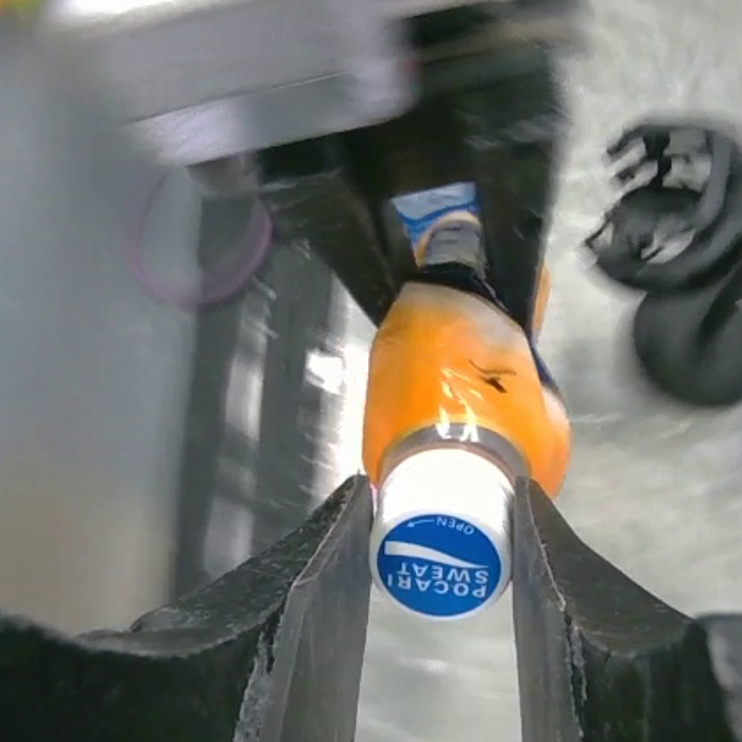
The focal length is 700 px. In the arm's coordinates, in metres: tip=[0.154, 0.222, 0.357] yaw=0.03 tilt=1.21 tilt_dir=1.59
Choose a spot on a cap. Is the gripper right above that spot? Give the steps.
Cap: pixel (443, 515)
Where the gripper would land: (441, 496)
Gap right in the image ~ 0.001 m
Gap up in the image ~ -0.007 m
Image right, in the arm's axes = (cos(yaw), sin(yaw)) = (cos(0.03), sin(0.03)) = (1.000, 0.030)
Image up, in the arm's axes = (-sin(yaw), cos(yaw)) = (-0.030, 1.000)
Move = gap right * image right + gap up * image up = 0.001 * (1.000, 0.030) + (-0.007) * (-0.030, 1.000) = (0.001, -0.007) m
Goal = tip + move = (0.154, 0.222) + (0.001, -0.007) = (0.155, 0.215) m
Length of the move = sqrt(0.001**2 + (-0.007)**2) = 0.007 m
Lined up (within 0.02 m)? 0.007 < 0.02, so yes
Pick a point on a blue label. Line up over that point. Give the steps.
Blue label: pixel (439, 564)
Where the gripper would land: (441, 496)
Gap right in the image ~ 0.000 m
Gap up in the image ~ -0.015 m
Image right, in the arm's axes = (cos(yaw), sin(yaw)) = (cos(0.03), sin(0.03)) = (1.000, 0.030)
Image up, in the arm's axes = (-sin(yaw), cos(yaw)) = (-0.030, 1.000)
Move = gap right * image right + gap up * image up = 0.000 * (1.000, 0.030) + (-0.015) * (-0.030, 1.000) = (0.000, -0.015) m
Goal = tip + move = (0.154, 0.222) + (0.000, -0.015) = (0.154, 0.207) m
Length of the move = sqrt(0.000**2 + (-0.015)**2) = 0.015 m
Lined up to begin with (within 0.02 m)? 0.015 < 0.02, so yes
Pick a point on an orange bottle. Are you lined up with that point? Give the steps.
Orange bottle: pixel (466, 415)
Where the gripper would land: (441, 496)
Gap right in the image ~ 0.005 m
Gap up in the image ~ 0.019 m
Image right, in the arm's axes = (cos(yaw), sin(yaw)) = (cos(0.03), sin(0.03)) = (1.000, 0.030)
Image up, in the arm's axes = (-sin(yaw), cos(yaw)) = (-0.030, 1.000)
Move = gap right * image right + gap up * image up = 0.005 * (1.000, 0.030) + 0.019 * (-0.030, 1.000) = (0.004, 0.019) m
Goal = tip + move = (0.154, 0.222) + (0.004, 0.019) = (0.158, 0.241) m
Length of the move = sqrt(0.004**2 + 0.019**2) = 0.019 m
Lined up (within 0.02 m)? 0.019 < 0.02, so yes
